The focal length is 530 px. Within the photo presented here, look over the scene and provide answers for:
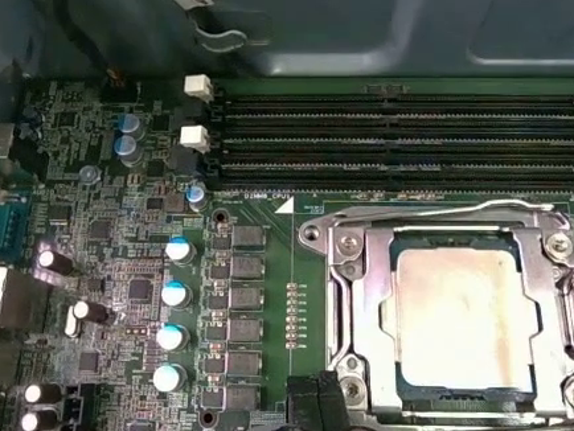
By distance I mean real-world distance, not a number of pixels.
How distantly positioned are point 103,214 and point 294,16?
0.316 ft

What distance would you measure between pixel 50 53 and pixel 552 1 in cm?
17.0

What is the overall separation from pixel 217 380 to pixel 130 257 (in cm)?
5.2

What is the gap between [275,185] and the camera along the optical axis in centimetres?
18.6

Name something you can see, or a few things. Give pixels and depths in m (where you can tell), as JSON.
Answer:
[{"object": "green motherboard", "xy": [99, 229], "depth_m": 0.186}, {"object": "silvery cpu cover", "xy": [355, 299], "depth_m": 0.170}, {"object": "thin wire lever", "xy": [484, 205]}]

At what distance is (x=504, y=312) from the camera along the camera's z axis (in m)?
0.166

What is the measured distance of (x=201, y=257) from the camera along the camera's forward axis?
18.2 centimetres

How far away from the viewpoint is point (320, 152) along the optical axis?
0.189 meters

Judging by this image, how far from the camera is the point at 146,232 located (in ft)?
0.607

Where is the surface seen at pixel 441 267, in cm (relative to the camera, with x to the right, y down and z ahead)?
(5.0, 1.7, 17.0)

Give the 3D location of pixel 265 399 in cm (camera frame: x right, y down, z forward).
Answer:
(-0.7, 5.8, 16.8)

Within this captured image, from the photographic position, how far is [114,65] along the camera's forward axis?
195mm

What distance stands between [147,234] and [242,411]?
2.67 inches

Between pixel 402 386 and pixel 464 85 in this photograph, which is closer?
pixel 402 386

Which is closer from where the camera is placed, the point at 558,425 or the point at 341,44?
the point at 558,425

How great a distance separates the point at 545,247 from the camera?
173mm

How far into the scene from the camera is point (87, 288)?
0.180m
